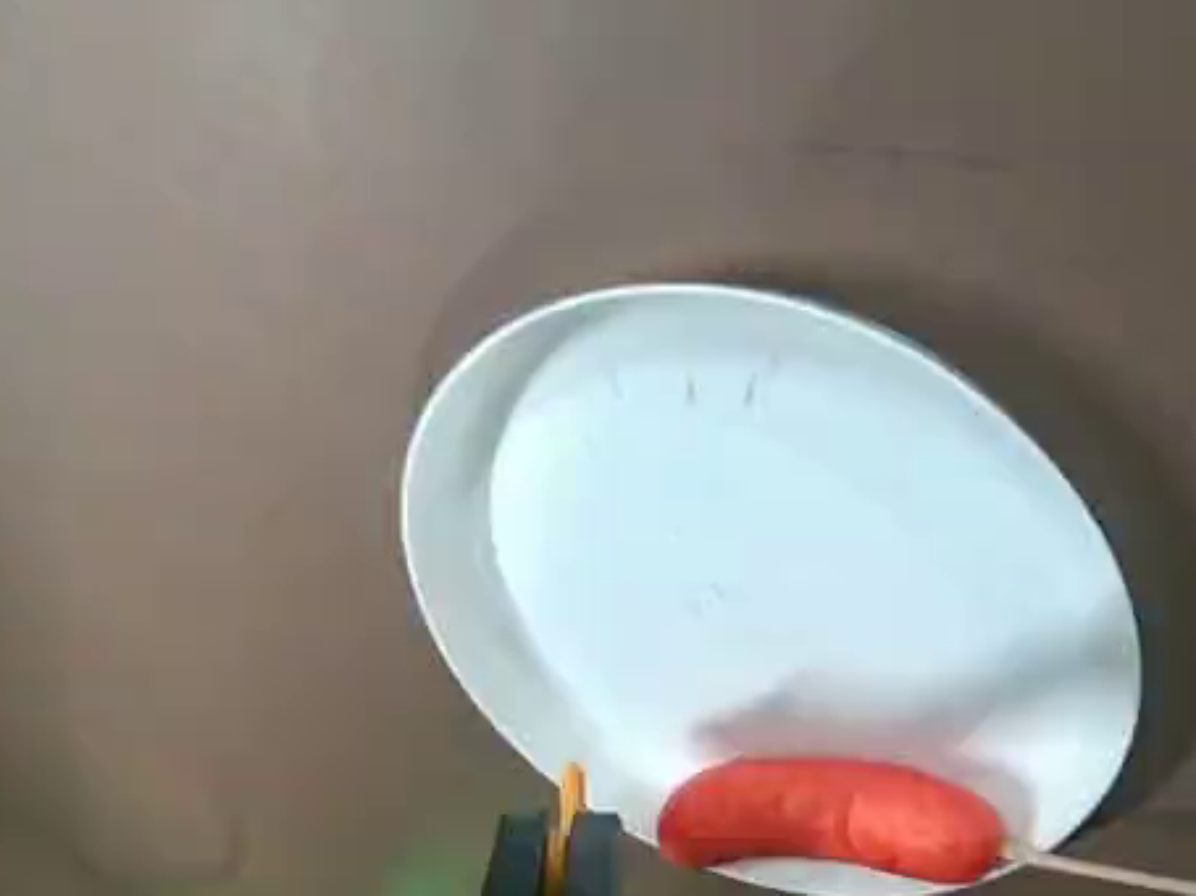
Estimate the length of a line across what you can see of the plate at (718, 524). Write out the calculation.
True span ≈ 17.8 cm
Edge pixels: (405, 559), (1117, 569)
Span in pixels = √((1117 − 405)² + (569 − 559)²) = 712 px
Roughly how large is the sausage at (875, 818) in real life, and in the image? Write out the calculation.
True span ≈ 9.1 cm
Edge pixels: (667, 805), (1003, 827)
Span in pixels = √((1003 − 667)² + (827 − 805)²) = 337 px
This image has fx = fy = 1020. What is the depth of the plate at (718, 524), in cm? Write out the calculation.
Depth = focal length × true span ÷ span in pixels = 1020 × 17.8 ÷ 712 = 25.5 cm
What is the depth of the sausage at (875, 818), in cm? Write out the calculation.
Depth = focal length × true span ÷ span in pixels = 1020 × 9.1 ÷ 337 = 27.5 cm
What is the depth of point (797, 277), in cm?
21.4
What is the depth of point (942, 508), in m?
0.222
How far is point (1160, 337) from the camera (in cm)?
19.0
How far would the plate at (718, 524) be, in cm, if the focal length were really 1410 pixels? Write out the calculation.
Depth = focal length × true span ÷ span in pixels = 1410 × 17.8 ÷ 712 = 35.2 cm
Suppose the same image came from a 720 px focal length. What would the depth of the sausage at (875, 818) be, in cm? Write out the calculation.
Depth = focal length × true span ÷ span in pixels = 720 × 9.1 ÷ 337 = 19.4 cm
